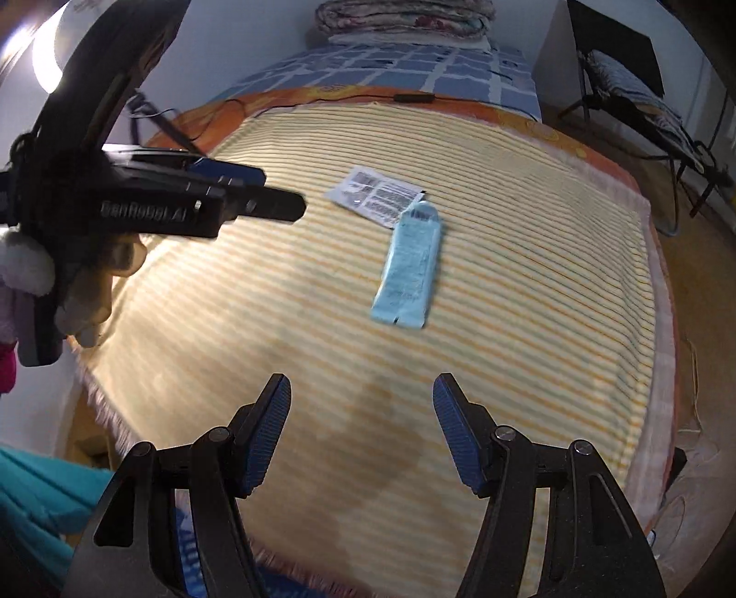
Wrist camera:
> Compared with the light blue sachet at (408, 267), is the bed at (465, 76) farther from the camera? Return a boolean.
True
> Find how much deeper the surface at (380, 116) is than the surface at (398, 323) in this image.
12.1 centimetres.
> What's the 3D distance the light blue sachet at (408, 267) to the bed at (465, 76)?
65.8 centimetres.
> Which is farther away in this picture, the surface at (296, 228) or the surface at (219, 458)?
The surface at (296, 228).
> What's the camera's distance to the surface at (472, 204)?
23.5 centimetres.
> Is the surface at (351, 492) further back in the scene than the surface at (529, 295)? Return a boolean.
False
> distance from the surface at (296, 228) to the surface at (529, 295)?
20.3 centimetres.
